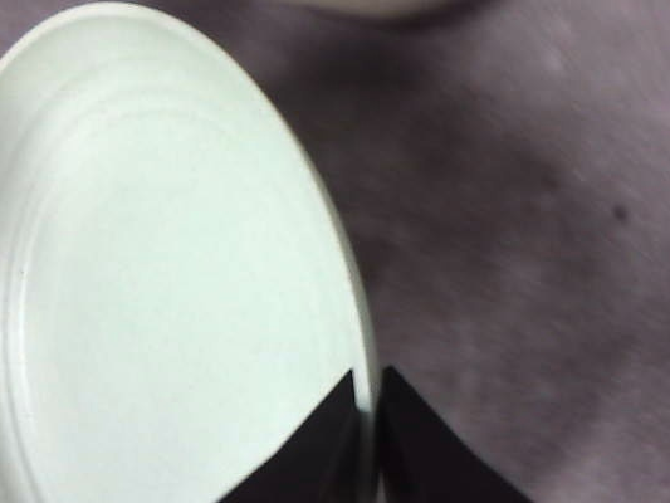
Input: What's the z-distance of point (x=414, y=360) from the camera?
[1] 11.5 centimetres
[2] 19.8 centimetres
[3] 34.2 centimetres
Output: [2] 19.8 centimetres
Input: please estimate depth for point (x=549, y=338)
[1] 5.0 centimetres
[2] 9.5 centimetres
[3] 18.1 centimetres
Output: [3] 18.1 centimetres
Input: How far is point (x=499, y=360) from me, looking through this camera?
[1] 127.8 centimetres
[2] 18.6 centimetres
[3] 35.3 centimetres
[4] 67.2 centimetres
Output: [2] 18.6 centimetres
